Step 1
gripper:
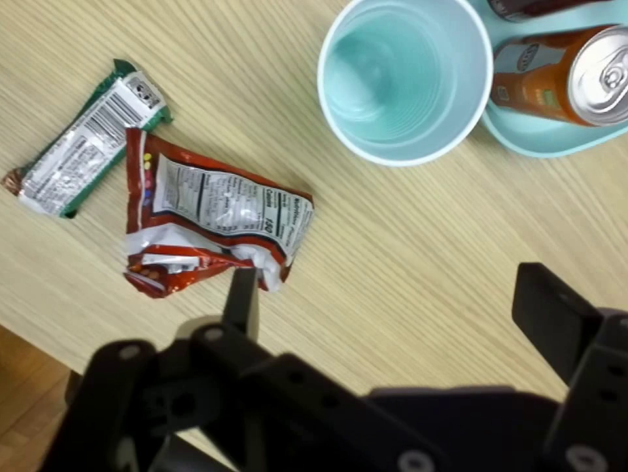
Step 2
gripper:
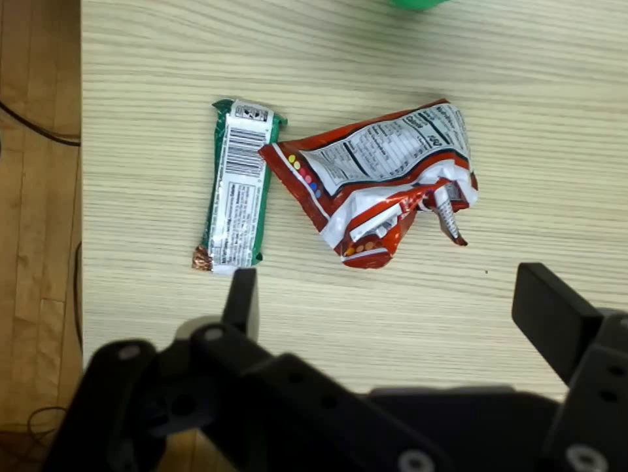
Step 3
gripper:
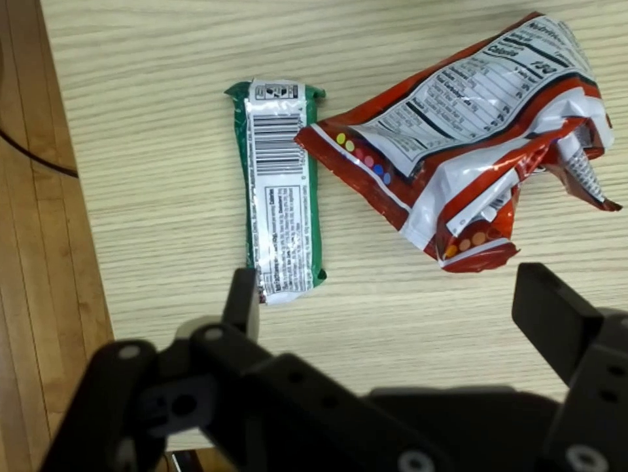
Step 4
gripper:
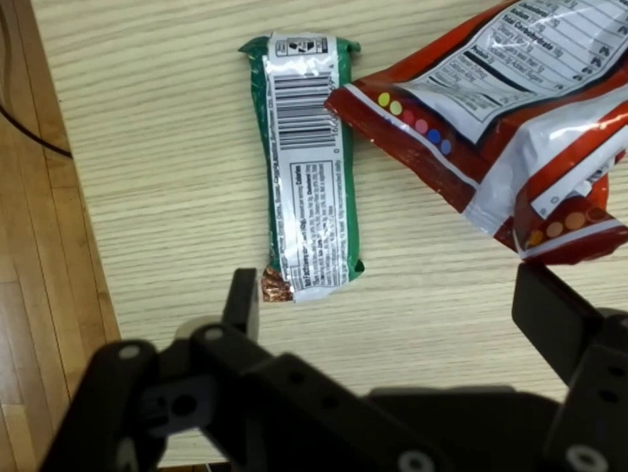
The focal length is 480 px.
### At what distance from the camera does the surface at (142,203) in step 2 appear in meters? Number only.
0.359

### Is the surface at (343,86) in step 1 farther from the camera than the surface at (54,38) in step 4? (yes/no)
Yes.

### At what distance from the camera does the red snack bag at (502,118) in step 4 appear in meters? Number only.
0.156

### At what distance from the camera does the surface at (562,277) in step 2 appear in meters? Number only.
0.400

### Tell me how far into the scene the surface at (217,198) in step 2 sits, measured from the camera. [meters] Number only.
0.338

